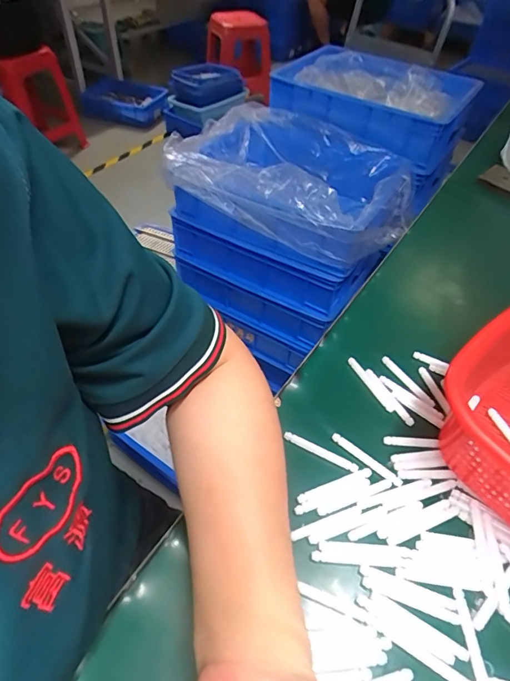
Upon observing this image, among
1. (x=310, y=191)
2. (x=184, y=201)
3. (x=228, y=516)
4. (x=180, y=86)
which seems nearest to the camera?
(x=228, y=516)

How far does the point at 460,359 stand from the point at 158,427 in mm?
430

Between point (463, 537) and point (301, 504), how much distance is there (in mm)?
109

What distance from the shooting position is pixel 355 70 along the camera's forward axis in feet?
3.400

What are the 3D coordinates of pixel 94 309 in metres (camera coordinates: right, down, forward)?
(-0.078, -0.015, 0.210)

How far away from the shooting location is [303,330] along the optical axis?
931mm

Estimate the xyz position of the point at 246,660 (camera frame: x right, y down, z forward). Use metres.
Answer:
(-0.004, 0.140, 0.190)

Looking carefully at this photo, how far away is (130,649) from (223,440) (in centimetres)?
12.7

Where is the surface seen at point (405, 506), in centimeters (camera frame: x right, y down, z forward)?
(10.5, 11.6, 30.4)

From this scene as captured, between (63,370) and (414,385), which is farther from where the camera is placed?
(414,385)

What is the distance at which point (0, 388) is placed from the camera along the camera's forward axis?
16.7cm

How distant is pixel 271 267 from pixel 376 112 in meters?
0.378

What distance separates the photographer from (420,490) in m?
0.311

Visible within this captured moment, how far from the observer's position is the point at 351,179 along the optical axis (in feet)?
3.090

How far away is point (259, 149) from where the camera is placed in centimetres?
100.4

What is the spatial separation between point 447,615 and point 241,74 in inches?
100.79

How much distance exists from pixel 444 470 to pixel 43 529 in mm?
266

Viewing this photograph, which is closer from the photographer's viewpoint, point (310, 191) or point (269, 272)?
point (310, 191)

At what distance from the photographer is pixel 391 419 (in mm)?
354

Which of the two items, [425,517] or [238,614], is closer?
[238,614]

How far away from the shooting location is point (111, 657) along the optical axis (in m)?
0.240

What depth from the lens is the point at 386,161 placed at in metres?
0.890

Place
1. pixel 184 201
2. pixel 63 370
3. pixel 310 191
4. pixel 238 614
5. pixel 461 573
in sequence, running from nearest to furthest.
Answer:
pixel 63 370
pixel 238 614
pixel 461 573
pixel 310 191
pixel 184 201
